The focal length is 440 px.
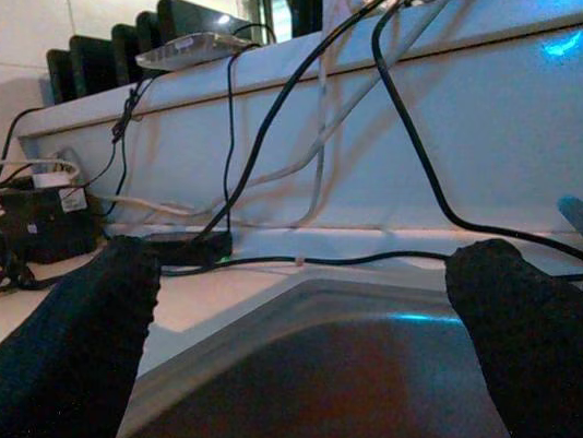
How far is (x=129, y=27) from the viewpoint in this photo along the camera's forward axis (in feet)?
2.226

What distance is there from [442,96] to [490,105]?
3.8 centimetres

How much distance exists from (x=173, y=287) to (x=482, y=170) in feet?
1.023

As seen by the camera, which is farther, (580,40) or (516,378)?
(580,40)

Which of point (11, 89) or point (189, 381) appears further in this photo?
point (11, 89)

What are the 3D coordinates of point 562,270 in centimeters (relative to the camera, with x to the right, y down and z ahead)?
(20.8, 3.9, 33.7)

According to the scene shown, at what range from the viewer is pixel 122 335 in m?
0.075

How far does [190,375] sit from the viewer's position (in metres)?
0.274

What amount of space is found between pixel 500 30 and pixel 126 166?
51.5 cm

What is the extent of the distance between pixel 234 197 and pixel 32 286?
10.65 inches

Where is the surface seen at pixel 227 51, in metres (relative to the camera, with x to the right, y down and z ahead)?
(-0.069, -0.180, 0.472)

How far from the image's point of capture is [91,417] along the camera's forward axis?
0.210 ft

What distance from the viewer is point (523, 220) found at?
0.355 m

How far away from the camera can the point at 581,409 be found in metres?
0.064

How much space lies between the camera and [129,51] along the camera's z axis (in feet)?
2.226

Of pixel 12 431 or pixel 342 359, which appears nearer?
pixel 12 431

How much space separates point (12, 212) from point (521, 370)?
27.75 inches

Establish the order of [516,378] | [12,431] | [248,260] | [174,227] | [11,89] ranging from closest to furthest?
1. [12,431]
2. [516,378]
3. [248,260]
4. [174,227]
5. [11,89]

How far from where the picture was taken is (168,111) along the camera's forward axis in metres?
0.569

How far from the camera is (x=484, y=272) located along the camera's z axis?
0.088 meters

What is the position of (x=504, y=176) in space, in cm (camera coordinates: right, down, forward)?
(17.1, -3.4, 35.4)

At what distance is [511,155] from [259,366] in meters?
0.252

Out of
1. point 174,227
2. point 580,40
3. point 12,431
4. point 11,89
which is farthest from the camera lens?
point 11,89
